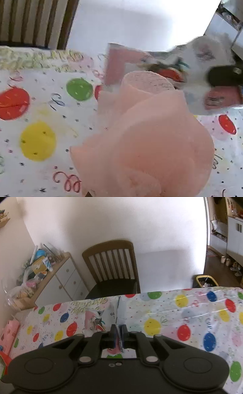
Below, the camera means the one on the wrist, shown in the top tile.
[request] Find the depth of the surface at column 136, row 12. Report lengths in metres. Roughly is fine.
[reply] 1.11 metres
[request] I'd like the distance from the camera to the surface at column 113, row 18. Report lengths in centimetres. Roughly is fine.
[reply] 110 centimetres
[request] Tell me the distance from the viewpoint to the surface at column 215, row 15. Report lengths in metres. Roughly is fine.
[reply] 2.70 metres
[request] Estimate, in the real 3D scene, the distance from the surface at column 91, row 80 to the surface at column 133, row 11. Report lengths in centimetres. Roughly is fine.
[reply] 85 centimetres
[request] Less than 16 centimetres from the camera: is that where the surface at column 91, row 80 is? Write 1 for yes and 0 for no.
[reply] 0
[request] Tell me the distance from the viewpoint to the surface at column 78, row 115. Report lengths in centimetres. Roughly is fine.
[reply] 29 centimetres
